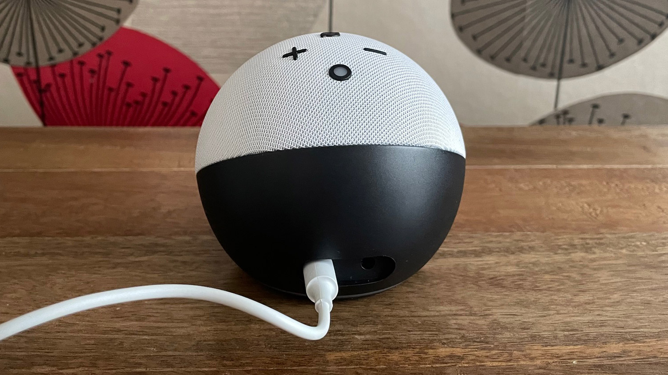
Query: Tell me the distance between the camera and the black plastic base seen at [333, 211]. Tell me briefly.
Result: Estimated at 0.288 metres.
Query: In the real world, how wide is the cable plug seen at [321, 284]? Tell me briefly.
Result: About 0.012 metres.
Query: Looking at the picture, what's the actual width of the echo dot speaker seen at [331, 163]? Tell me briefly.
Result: Probably around 0.099 metres.
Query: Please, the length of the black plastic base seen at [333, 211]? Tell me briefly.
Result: Around 0.093 metres, longest side.
